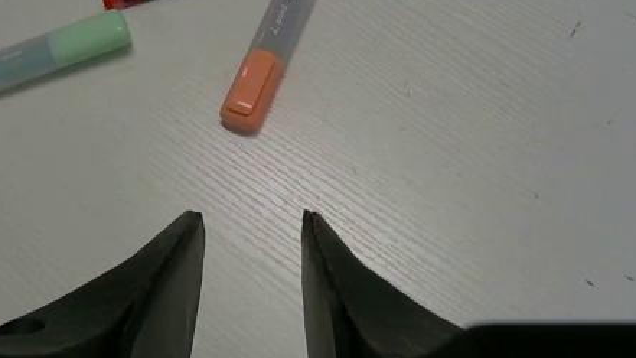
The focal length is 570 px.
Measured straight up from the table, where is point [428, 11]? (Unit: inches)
0.0

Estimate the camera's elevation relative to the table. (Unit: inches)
11.9

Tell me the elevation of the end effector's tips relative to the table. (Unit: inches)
6.1

